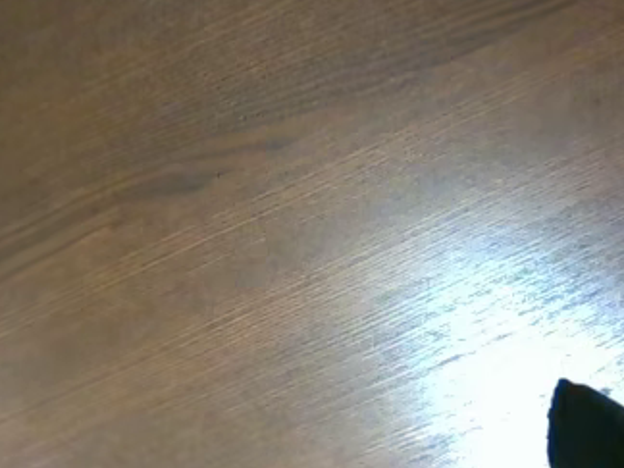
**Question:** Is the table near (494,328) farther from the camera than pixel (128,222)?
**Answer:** yes

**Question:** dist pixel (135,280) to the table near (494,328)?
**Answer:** roughly 202 mm

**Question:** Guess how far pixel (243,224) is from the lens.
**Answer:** roughly 334 mm

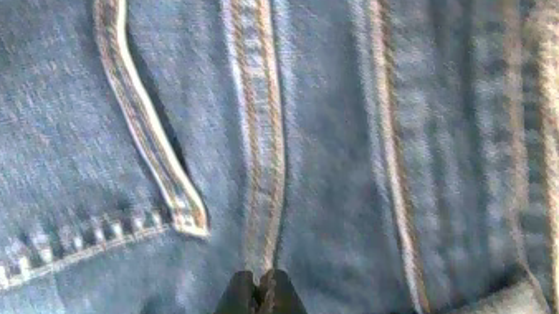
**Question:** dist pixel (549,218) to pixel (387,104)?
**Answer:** roughly 77 mm

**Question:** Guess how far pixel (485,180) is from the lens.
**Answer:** roughly 196 mm

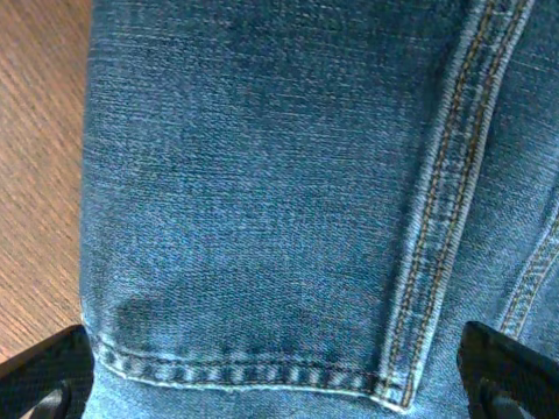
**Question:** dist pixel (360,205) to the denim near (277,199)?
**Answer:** roughly 25 mm

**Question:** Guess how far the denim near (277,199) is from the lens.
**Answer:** roughly 105 mm

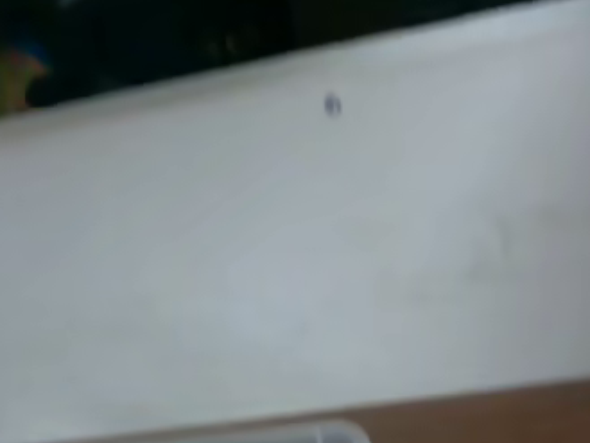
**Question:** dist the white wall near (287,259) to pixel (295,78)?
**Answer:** roughly 187 mm

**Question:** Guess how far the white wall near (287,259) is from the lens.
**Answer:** roughly 627 mm

